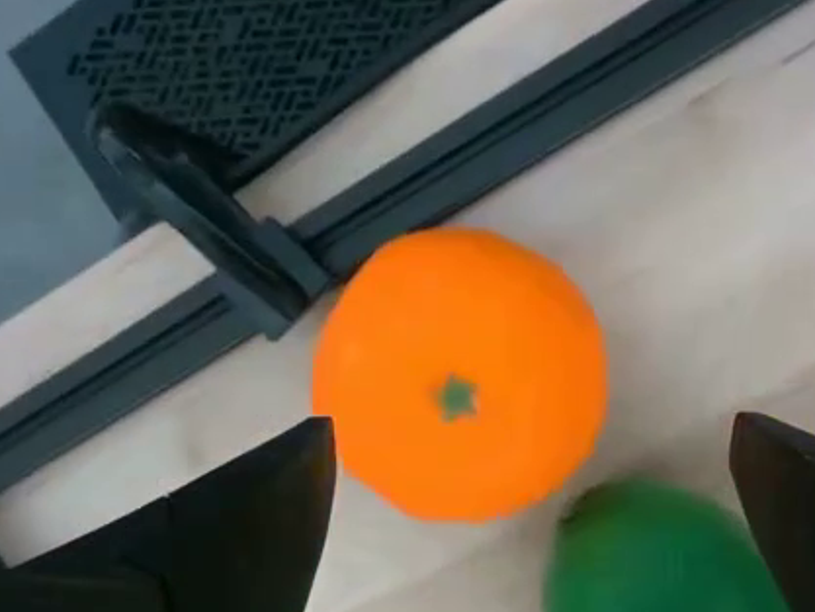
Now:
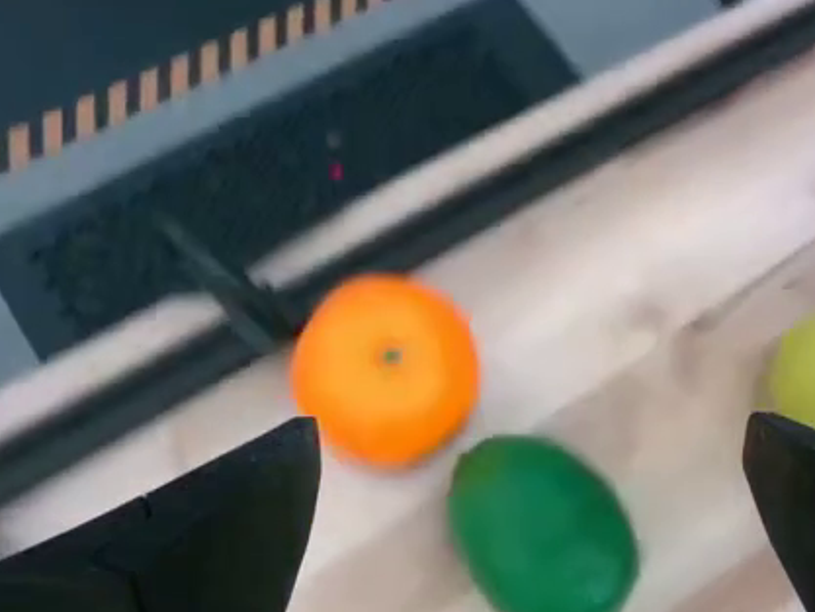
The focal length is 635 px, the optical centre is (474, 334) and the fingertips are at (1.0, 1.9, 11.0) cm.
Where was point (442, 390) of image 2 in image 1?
[538, 449]
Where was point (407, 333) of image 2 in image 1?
[484, 353]
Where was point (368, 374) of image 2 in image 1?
[420, 420]
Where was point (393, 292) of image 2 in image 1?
[461, 270]
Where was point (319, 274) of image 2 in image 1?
[355, 204]
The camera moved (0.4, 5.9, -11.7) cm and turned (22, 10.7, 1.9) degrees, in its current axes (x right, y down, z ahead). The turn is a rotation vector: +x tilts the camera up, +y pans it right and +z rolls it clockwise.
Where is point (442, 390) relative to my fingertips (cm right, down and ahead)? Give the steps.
Same point in image 1: (538, 449)
Lens distortion: small
Without the rotation = (538, 449) rotated by (-22, -10.7, -1.9) degrees = (427, 734)
Disparity in y = 734 − 390 = 344 px
Pixels from centre = 734 − 334 = 400 px
Depth = (focal length × move down − pixels from centre × move ahead) / disparity = (635 × 5.9 − 400 × (-11.7)) / 344 = (3746.5 − (-4680)) / 344 = 8426.5 / 344 = 24.5 cm
Right of the camera = (x − centre x) × depth / focal length = (442 − 474) × 24.5 / 635 = -1.2 cm
Down from the camera = (y − centre y) × depth / focal length = (390 − 334) × 24.5 / 635 = 2.2 cm
Offset = (right, down, depth) − fingertips = (-1.2, 2.2, 24.5) − (1.0, 1.9, 11.0) = (-2.2, 0.3, 13.5) cm
Between the fingers? no
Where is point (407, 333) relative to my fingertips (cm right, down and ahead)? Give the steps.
Same point in image 1: (484, 353)
Lens distortion: small
Without the rotation = (484, 353) rotated by (-22, -10.7, -1.9) degrees = (363, 618)
Disparity in y = 618 − 333 = 285 px
Pixels from centre = 618 − 334 = 284 px
Depth = (focal length × move down − pixels from centre × move ahead) / disparity = (635 × 5.9 − 284 × (-11.7)) / 285 = (3746.5 − (-3322.8)) / 285 = 7069.3 / 285 = 24.8 cm
Right of the camera = (x − centre x) × depth / focal length = (407 − 474) × 24.8 / 635 = -2.6 cm
Down from the camera = (y − centre y) × depth / focal length = (333 − 334) × 24.8 / 635 = 0.0 cm
Offset = (right, down, depth) − fingertips = (-2.6, 0.0, 24.8) − (1.0, 1.9, 11.0) = (-3.6, -1.9, 13.8) cm
Between the fingers? no
